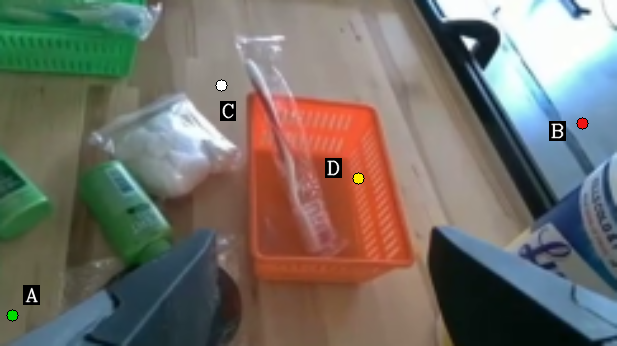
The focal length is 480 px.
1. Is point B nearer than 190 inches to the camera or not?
yes
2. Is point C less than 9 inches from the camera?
no
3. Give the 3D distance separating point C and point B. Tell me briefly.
81.3 inches
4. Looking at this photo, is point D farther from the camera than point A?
yes
